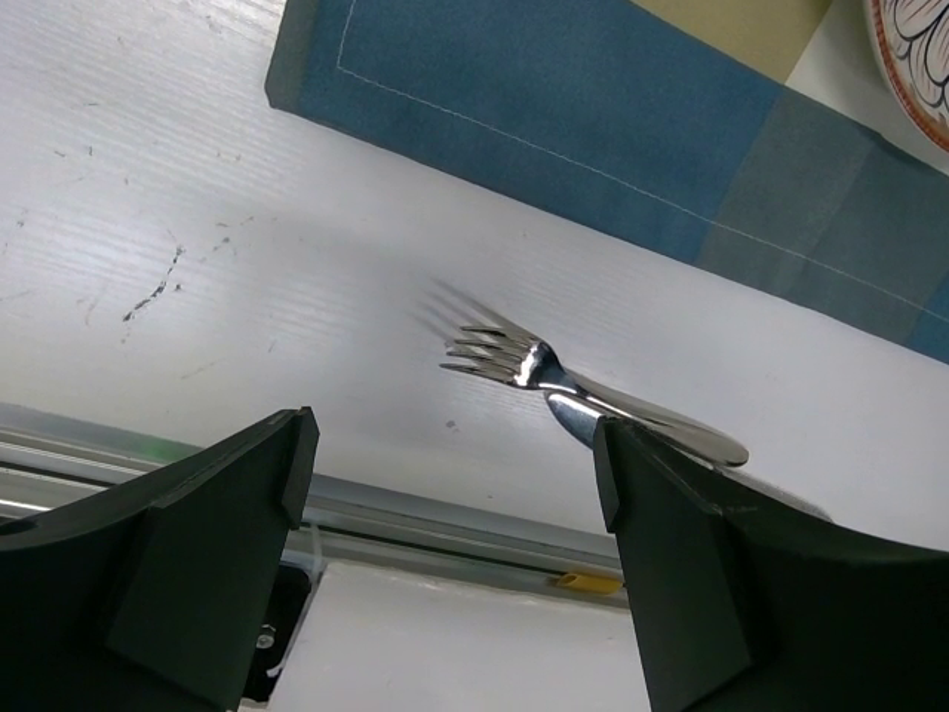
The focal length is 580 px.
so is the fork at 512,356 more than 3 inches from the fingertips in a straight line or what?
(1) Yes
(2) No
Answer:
(1)
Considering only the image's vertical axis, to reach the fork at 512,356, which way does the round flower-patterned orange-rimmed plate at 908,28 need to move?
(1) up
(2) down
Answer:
(2)
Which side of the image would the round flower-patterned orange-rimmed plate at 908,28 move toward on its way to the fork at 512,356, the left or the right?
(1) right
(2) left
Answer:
(2)
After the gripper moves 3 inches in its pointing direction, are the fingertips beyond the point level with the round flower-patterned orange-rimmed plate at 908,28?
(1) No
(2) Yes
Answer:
(1)
